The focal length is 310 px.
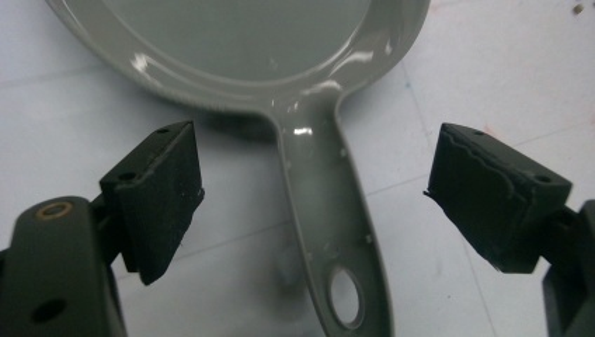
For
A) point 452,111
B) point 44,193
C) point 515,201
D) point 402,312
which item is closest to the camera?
point 515,201

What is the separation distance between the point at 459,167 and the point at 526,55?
15.2cm

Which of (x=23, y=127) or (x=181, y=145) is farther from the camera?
(x=23, y=127)

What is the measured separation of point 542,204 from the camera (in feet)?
0.22

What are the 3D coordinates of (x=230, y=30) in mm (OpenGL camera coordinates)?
(-32, 67, -147)

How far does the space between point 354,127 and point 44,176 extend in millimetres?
142

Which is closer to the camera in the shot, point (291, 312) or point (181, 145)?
point (181, 145)

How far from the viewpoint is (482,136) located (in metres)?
0.09

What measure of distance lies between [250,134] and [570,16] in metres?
0.22

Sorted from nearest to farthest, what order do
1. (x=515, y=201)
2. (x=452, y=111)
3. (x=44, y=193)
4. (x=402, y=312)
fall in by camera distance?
1. (x=515, y=201)
2. (x=44, y=193)
3. (x=402, y=312)
4. (x=452, y=111)

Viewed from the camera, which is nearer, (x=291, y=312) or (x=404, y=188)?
(x=291, y=312)

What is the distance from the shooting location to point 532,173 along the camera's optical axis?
0.07m

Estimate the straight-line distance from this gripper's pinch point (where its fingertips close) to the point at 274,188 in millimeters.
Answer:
44

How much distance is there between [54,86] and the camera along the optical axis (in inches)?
5.22

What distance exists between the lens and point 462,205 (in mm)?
87

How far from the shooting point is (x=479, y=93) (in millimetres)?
175

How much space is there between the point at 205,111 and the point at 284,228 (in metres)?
0.07

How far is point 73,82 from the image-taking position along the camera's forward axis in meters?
0.14

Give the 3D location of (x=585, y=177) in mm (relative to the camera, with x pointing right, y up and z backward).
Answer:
(171, -5, -180)

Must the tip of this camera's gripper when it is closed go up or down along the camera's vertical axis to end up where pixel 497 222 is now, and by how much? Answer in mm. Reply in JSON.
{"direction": "down", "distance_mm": 18}

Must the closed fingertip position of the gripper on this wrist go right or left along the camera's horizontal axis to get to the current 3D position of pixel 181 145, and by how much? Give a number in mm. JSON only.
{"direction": "left", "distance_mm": 39}

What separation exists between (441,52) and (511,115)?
5.6cm

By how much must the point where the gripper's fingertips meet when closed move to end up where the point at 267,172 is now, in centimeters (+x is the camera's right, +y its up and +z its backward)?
(-1.9, -0.6, -3.9)

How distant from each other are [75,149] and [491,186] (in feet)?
0.51

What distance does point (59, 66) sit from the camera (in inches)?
5.28

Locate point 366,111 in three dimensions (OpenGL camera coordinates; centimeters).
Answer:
(3.7, 3.0, -16.2)

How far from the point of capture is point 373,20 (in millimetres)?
159
